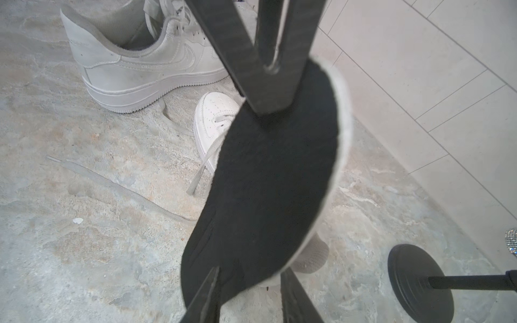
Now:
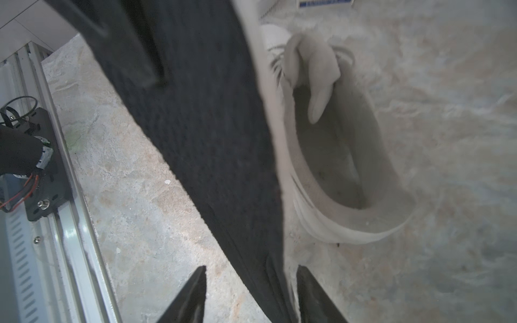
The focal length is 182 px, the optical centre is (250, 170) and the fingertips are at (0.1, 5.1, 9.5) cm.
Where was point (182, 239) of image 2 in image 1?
[89, 300]
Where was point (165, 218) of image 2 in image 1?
[64, 271]
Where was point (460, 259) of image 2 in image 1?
[341, 291]
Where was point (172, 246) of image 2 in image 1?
[68, 312]
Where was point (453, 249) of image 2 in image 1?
[337, 284]
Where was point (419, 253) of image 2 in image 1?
[320, 290]
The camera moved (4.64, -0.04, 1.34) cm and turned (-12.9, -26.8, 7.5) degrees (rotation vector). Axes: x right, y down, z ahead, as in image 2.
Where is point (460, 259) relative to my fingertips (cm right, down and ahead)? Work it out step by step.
Match in image 1: (341, 291)
Lens distortion: small
With the camera's turn undone = (341, 291) rotated by (12.9, 26.8, -7.5) degrees = (487, 256)
Shift in x = 487 - 460 = 27 px
Pixels from centre = 487 - 250 = 237 px
Depth = (focal length × move right - pixels from centre × move ahead) / shift = (182 × 4.64 - 237 × 1.34) / 27 = (844.48 - 317.58) / 27 = 526.9 / 27 = 19.5 cm
Right of the camera ≈ 22.7 cm
Down from the camera ≈ 8.8 cm
Offset = (right, down, depth) - fingertips = (22.7, 8.8, 19.5) - (0.1, 5.1, 9.5) = (22.6, 3.7, 10.0) cm
Would the fingertips close on that exact spot? no
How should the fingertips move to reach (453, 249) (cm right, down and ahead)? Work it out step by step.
Match in image 1: (337, 284)
Lens distortion: small
With the camera's turn undone = (337, 284) rotated by (12.9, 26.8, -7.5) degrees = (480, 248)
Shift in x = 480 - 453 = 27 px
Pixels from centre = 480 - 250 = 230 px
Depth = (focal length × move right - pixels from centre × move ahead) / shift = (182 × 4.64 - 230 × 1.34) / 27 = (844.48 - 308.2) / 27 = 536.28 / 27 = 19.9 cm
Right of the camera ≈ 22.4 cm
Down from the camera ≈ 8.0 cm
Offset = (right, down, depth) - fingertips = (22.4, 8.0, 19.9) - (0.1, 5.1, 9.5) = (22.3, 2.9, 10.4) cm
Would the fingertips close on that exact spot? no
